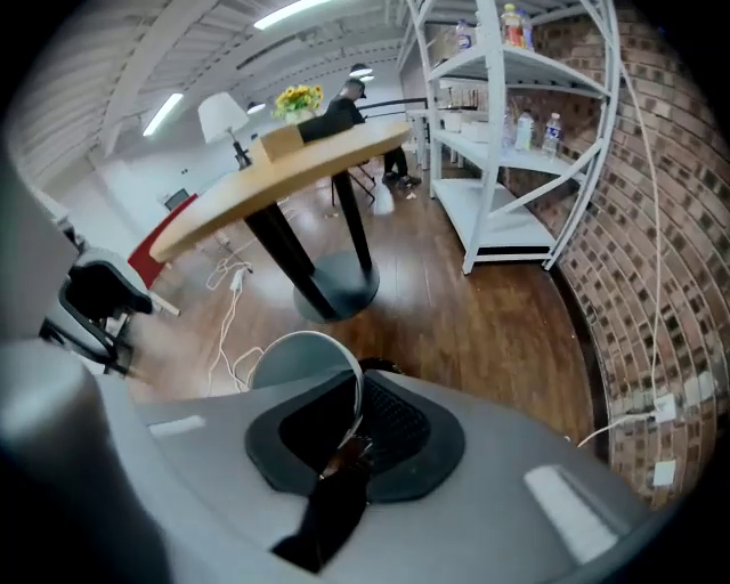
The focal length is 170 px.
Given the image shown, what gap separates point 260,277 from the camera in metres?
1.15

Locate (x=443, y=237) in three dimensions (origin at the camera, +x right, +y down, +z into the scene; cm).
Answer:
(54.1, -35.1, 108.5)

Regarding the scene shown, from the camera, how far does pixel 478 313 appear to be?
732 mm

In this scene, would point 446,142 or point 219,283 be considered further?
point 219,283

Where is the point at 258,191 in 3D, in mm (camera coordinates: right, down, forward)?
(-145, -136, 197)

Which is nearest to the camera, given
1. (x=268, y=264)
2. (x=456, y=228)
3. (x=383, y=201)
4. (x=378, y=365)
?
(x=378, y=365)

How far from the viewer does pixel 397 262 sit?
1.03 metres

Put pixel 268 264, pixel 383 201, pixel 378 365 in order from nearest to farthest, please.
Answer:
pixel 378 365, pixel 268 264, pixel 383 201

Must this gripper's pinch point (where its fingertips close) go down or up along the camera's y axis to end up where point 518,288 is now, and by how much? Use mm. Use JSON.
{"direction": "up", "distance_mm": 60}

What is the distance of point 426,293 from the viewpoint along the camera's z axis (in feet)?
2.83

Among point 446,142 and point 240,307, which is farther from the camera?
point 240,307

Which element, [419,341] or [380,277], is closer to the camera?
[419,341]

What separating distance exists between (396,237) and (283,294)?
2.773ft

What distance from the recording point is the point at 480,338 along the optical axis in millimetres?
662

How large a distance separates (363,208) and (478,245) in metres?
1.14

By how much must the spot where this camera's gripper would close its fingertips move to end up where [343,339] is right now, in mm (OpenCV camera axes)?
(-88, 189, 705)

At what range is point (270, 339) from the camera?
0.83m

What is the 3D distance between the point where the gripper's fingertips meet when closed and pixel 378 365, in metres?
0.42

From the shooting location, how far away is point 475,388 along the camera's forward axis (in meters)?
0.55

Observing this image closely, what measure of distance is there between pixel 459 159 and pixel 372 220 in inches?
66.64

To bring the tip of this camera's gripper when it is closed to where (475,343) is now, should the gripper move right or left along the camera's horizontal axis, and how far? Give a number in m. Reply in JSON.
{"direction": "right", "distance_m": 0.492}

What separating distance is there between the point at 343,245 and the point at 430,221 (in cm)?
68.6

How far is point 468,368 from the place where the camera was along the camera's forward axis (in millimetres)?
605

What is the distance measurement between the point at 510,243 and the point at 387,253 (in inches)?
28.35

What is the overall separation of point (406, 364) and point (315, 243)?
1090mm

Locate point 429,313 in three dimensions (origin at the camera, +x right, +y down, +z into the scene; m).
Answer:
(0.318, 0.115, 0.798)

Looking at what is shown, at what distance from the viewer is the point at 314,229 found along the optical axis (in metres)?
1.44
